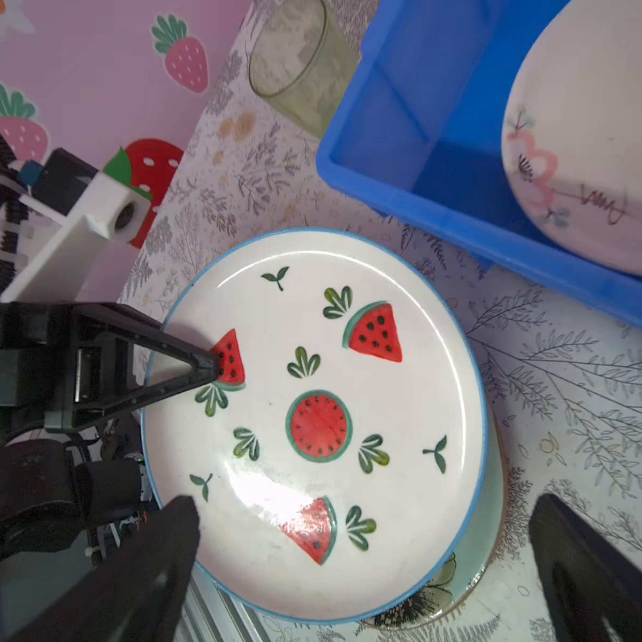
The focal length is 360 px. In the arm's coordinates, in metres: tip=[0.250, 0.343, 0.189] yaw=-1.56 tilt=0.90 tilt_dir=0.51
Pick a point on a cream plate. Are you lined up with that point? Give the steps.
Cream plate: pixel (326, 453)
Going straight down, the gripper lands at: (471, 475)
Gap right in the picture ≈ -0.085 m
Gap up in the picture ≈ 0.009 m
Picture right, in the arm's axes = (cos(yaw), sin(yaw)) = (cos(-1.56), sin(-1.56)) = (0.011, -1.000)
Picture up, in the arm's axes = (-sin(yaw), cos(yaw)) = (1.000, 0.011)
Move = gap right × picture right + gap up × picture up = -0.085 × (0.011, -1.000) + 0.009 × (1.000, 0.011) = (0.008, 0.085) m
Goal = tip + move = (0.250, 0.343) + (0.008, 0.085) = (0.258, 0.428) m
Distance to move = √(0.008² + 0.085²) = 0.085 m
Lined up (within 0.02 m)? 0.085 ≥ 0.02, so no
